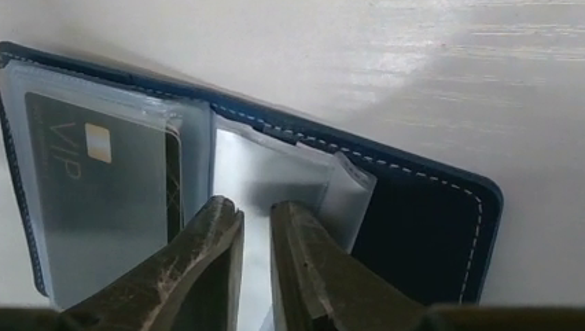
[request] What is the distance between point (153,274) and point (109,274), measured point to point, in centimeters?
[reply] 11.9
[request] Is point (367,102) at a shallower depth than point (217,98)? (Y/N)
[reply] Y.
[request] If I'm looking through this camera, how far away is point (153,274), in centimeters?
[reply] 9.0
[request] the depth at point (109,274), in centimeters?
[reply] 20.1
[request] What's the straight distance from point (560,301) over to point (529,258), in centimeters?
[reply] 1.1
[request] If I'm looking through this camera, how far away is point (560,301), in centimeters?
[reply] 12.7
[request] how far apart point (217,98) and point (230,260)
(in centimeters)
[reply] 4.9
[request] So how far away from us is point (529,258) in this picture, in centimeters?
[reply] 12.7
